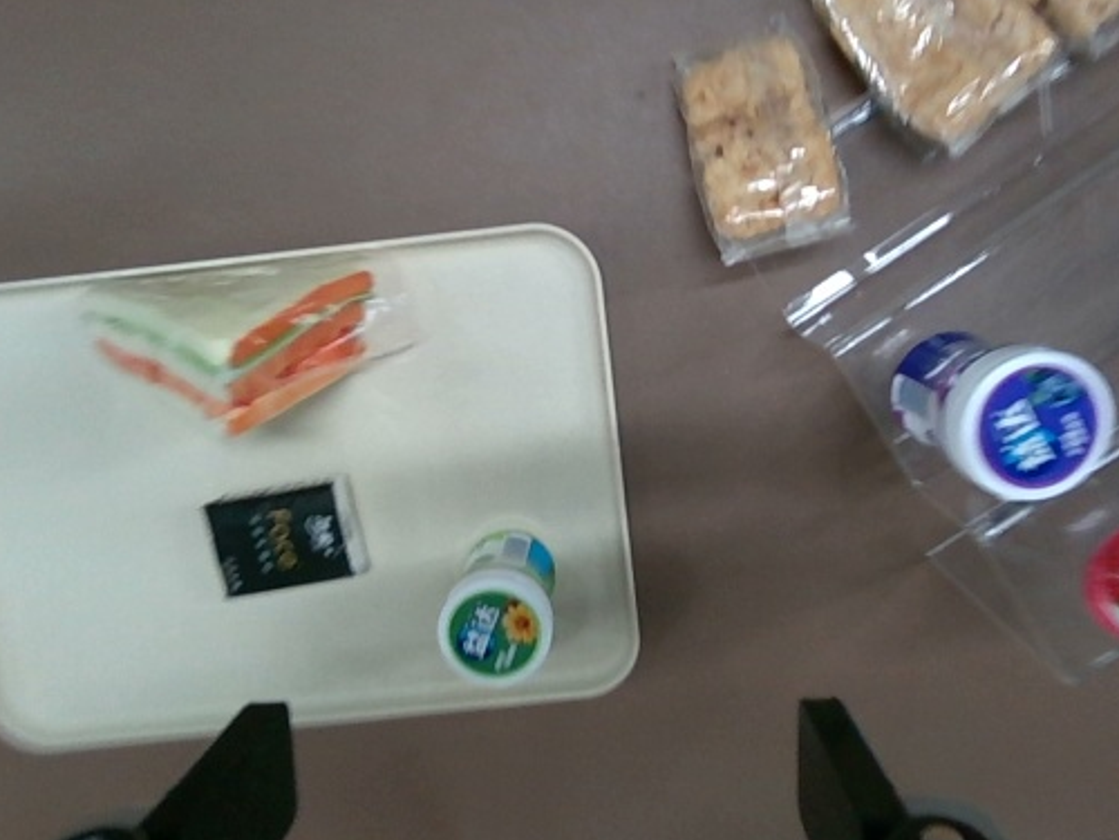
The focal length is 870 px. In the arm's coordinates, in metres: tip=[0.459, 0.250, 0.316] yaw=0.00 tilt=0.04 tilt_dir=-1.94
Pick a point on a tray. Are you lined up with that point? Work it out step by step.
Tray: pixel (72, 478)
Spot straight below the gripper: (601, 410)
Error right in the picture ≈ -0.297 m
Error up in the picture ≈ -0.033 m
Picture right, in the arm's axes = (cos(yaw), sin(yaw)) = (cos(0.00), sin(0.00)) = (1.000, 0.000)
Picture up, in the arm's axes = (-sin(yaw), cos(yaw)) = (0.000, 1.000)
Move = error right × picture right + error up × picture up = -0.297 × (1.000, 0.000) + (-0.033) × (0.000, 1.000) = (-0.297, -0.033) m
New position = tip + move = (0.459, 0.250) + (-0.297, -0.033) = (0.162, 0.217) m
Distance to move = √((-0.297)² + (-0.033)²) = 0.299 m
Lined up (within 0.02 m)? 0.299 ≥ 0.02, so no
